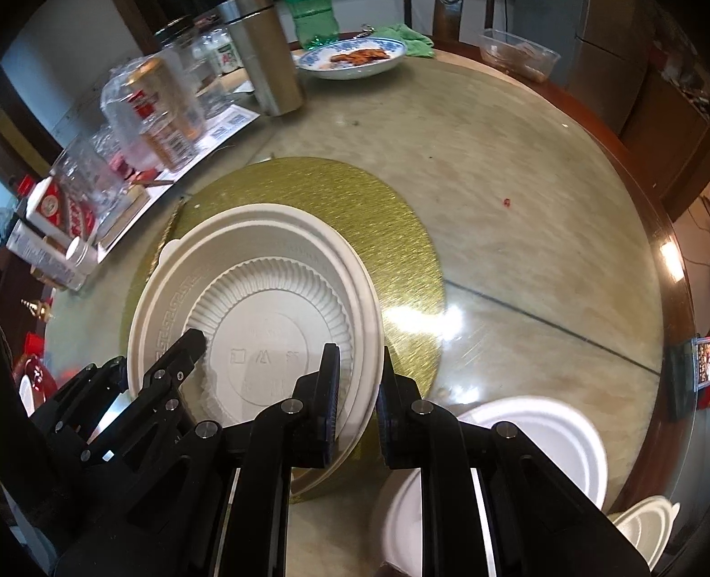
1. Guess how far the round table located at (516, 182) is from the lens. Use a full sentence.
In camera coordinates, the round table located at (516, 182) has a depth of 0.246 m.
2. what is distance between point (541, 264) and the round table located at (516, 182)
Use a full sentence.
In the real scene, point (541, 264) and the round table located at (516, 182) are separated by 0.098 m, point to point.
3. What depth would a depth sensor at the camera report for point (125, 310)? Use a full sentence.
Point (125, 310) is at a depth of 0.240 m.
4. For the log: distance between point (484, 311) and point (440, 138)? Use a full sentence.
From point (484, 311) to point (440, 138) it is 0.210 m.
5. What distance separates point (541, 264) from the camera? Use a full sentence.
Point (541, 264) is at a depth of 0.210 m.
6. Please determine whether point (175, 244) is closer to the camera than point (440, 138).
Yes
